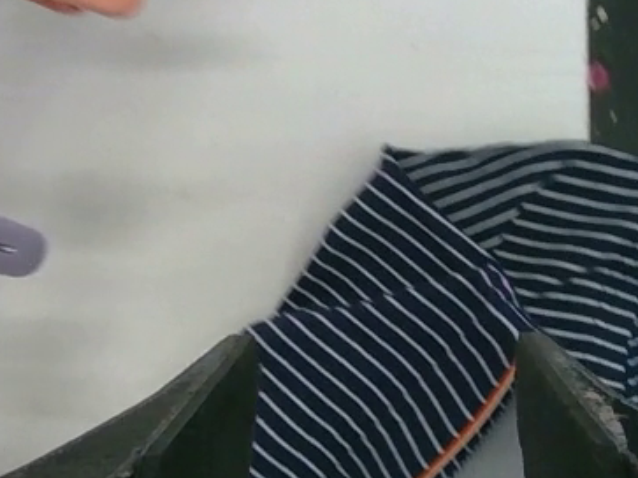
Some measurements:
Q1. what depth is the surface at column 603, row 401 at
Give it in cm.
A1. 10.1 cm.

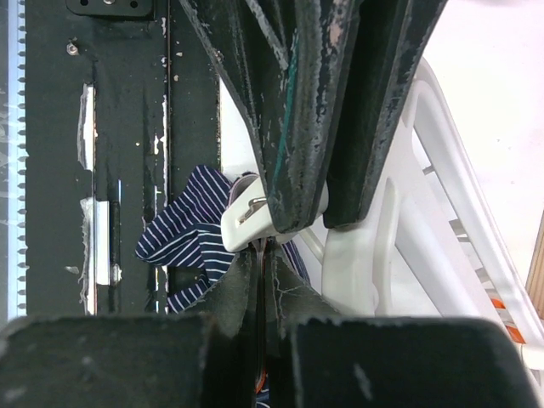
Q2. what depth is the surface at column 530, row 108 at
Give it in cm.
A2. 36.5 cm.

